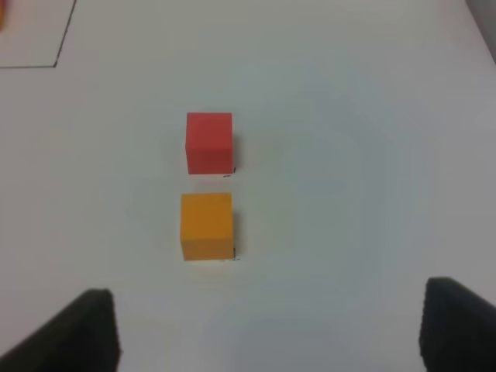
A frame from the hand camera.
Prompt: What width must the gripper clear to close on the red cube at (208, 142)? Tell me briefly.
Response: Maybe 4.1 cm.

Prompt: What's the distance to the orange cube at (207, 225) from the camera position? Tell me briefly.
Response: Around 36.5 cm.

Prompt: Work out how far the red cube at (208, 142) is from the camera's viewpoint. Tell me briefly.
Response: Around 41.1 cm.

